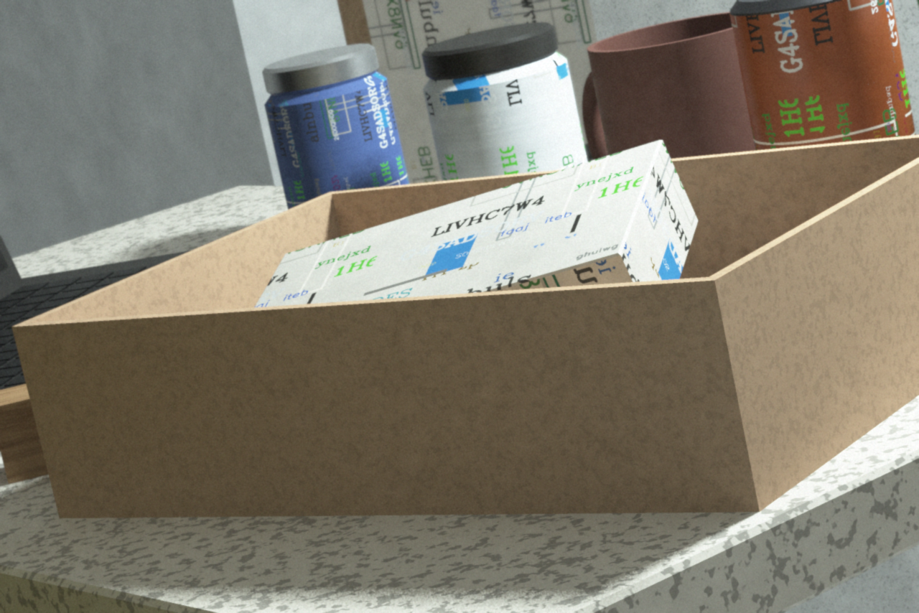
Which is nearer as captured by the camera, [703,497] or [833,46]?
[703,497]

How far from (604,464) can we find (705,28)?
45.3 centimetres

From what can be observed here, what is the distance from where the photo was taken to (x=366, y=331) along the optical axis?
922 mm

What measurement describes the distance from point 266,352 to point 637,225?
0.136m

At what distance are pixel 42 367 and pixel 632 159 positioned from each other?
229mm

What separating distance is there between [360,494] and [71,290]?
1.745 feet

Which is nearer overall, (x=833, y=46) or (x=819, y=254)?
(x=819, y=254)

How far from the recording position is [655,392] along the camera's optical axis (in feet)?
2.836

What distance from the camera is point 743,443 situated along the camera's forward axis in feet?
2.793

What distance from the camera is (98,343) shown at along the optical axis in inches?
39.12

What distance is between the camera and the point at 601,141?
1.322 meters

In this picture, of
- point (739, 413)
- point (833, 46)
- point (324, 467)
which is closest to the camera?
point (739, 413)

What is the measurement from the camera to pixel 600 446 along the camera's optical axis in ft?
2.894

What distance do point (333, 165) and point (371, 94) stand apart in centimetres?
4.4

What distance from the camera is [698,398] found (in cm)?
85.6

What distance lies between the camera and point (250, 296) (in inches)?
44.10

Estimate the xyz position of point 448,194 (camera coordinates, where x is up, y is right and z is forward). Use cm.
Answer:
(4.6, -0.5, 113.3)

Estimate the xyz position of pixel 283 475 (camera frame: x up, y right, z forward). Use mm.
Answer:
(-59, -61, 962)

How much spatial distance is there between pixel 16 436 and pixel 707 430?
35.0cm

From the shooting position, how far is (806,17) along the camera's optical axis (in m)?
1.103

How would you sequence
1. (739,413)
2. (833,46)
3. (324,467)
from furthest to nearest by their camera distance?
(833,46) → (324,467) → (739,413)

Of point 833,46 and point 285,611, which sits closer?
point 285,611

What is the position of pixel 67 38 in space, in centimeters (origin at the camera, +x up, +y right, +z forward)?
(23.7, -34.6, 243.2)
